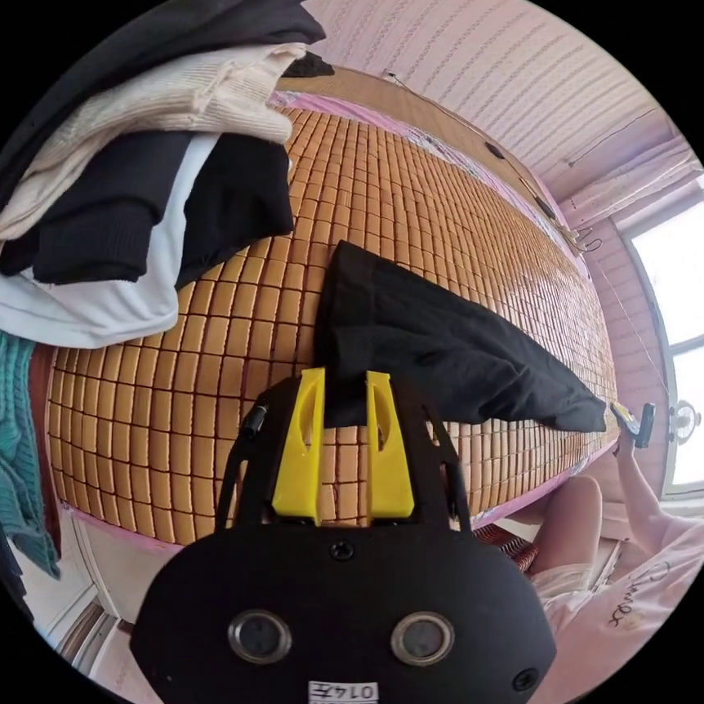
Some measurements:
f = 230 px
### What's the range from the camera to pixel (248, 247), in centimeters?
I'd estimate 26.5 centimeters.

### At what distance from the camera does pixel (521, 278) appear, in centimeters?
Maybe 49.4 centimeters.

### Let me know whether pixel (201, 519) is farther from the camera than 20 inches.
no

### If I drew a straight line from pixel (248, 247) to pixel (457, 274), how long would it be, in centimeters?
34.7 centimeters or so.

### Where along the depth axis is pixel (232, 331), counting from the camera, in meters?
I'd estimate 0.230 meters.

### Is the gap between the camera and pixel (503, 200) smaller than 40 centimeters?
no

